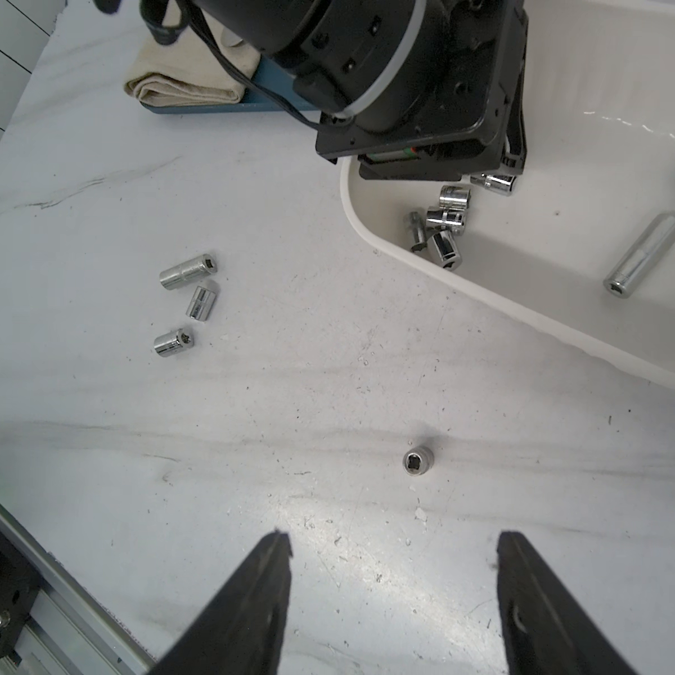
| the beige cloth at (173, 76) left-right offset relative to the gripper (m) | left: 0.208 |
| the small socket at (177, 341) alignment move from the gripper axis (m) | left: 0.186; down: 0.057 |
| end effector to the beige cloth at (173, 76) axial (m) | 0.350 |
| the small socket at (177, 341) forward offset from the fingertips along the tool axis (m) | 0.221 |
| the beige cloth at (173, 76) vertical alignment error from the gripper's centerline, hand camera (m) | up: 0.134 |
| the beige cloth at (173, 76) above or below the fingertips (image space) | above |
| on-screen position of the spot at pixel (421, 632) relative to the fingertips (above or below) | below |
